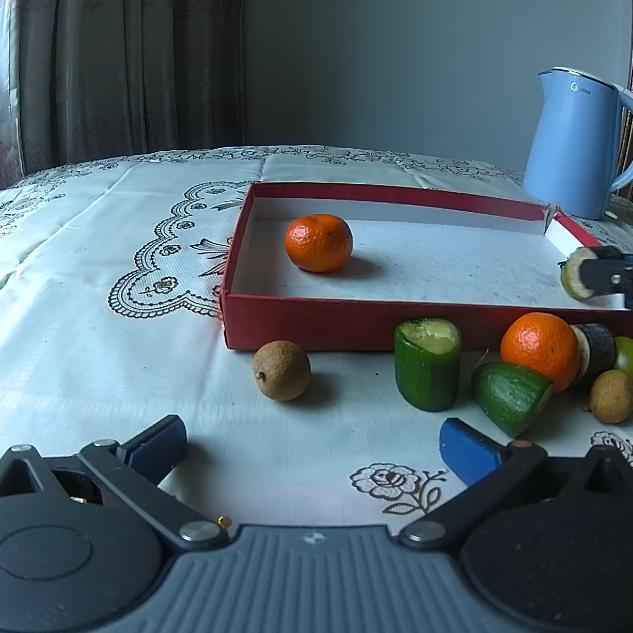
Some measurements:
<question>Which direction should the upright cucumber stub be nudged, right or left, to bring it sideways toward the smooth blue kettle in the picture?</question>
<answer>Right.</answer>
<question>To focus on the smooth blue kettle instead of the green fruit at (631, 358), should a photographer set the lens nearer or farther?</question>
<answer>Farther.</answer>
<question>With the camera looking straight north, which compass direction, east or west, leads from the upright cucumber stub toward the smooth blue kettle?</question>
<answer>East.</answer>
<question>Would a depth camera at this viewpoint give the green fruit at (631, 358) a lesser depth reading than the smooth blue kettle?</question>
<answer>Yes.</answer>
